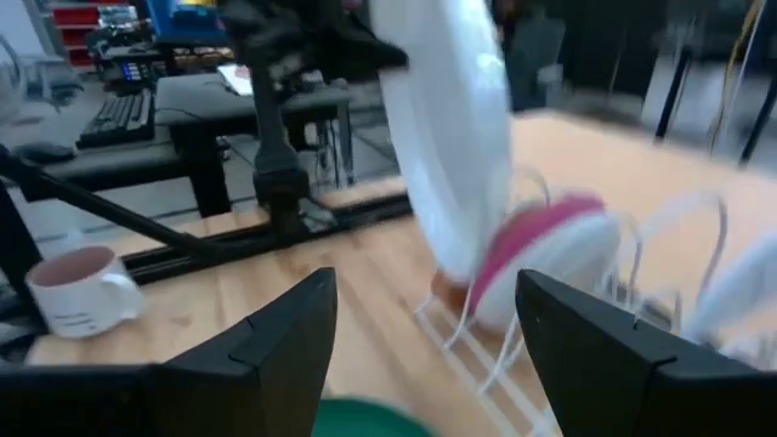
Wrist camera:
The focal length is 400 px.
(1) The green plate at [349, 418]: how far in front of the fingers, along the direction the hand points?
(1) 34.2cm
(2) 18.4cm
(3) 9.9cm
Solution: 2
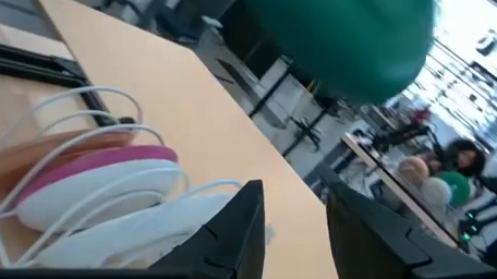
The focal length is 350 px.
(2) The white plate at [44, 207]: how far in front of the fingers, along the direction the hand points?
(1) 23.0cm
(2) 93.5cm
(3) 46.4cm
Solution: 1
